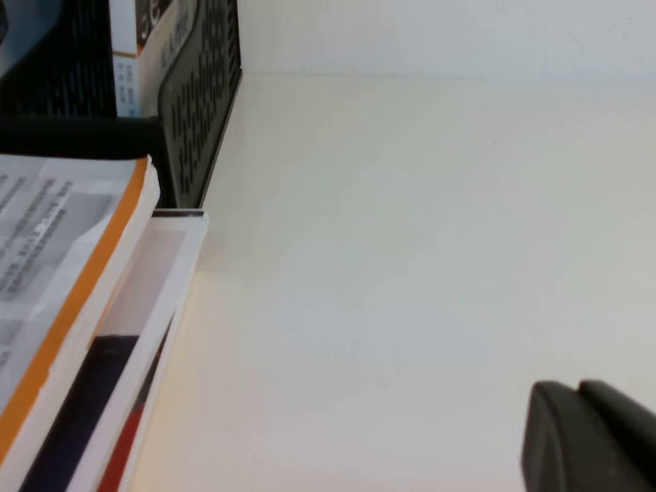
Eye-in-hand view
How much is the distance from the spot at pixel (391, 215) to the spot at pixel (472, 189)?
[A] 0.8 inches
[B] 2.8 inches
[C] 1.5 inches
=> B
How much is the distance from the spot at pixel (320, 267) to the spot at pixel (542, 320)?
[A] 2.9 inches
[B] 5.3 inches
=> B
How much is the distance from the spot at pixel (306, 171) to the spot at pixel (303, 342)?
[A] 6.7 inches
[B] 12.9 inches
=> A
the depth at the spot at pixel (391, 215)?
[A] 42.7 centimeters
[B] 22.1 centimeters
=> A
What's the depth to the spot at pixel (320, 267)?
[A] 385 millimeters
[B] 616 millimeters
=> A
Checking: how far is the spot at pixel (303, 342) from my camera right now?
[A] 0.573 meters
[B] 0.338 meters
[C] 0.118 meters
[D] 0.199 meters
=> B
